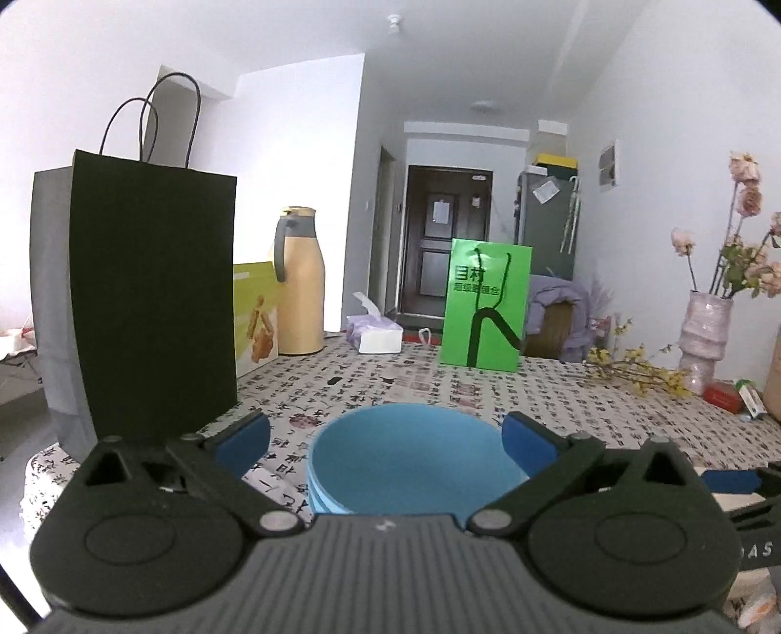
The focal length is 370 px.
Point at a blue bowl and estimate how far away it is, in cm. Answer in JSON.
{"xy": [397, 459], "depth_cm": 32.0}
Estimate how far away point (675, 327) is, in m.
1.328
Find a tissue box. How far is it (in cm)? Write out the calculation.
Position in the image: (372, 335)
Endpoints: (374, 315), (374, 353)
Span in pixels = 353 - 315 = 38 px
Physical span ≈ 9.2 cm
Distance = focal length * physical span / span in pixels = 370 * 9.2 / 38 = 89.6 cm
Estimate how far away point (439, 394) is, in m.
0.659
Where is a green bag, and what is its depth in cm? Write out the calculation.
Position in the image: (489, 273)
Endpoints: (479, 367), (492, 242)
Span in pixels = sqrt((492 - 479)^2 + (367 - 242)^2) = 126 px
Physical span ≈ 28.5 cm
Distance = focal length * physical span / span in pixels = 370 * 28.5 / 126 = 83.7 cm
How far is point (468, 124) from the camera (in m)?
4.504
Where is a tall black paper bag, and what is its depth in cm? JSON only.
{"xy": [131, 243], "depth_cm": 30.9}
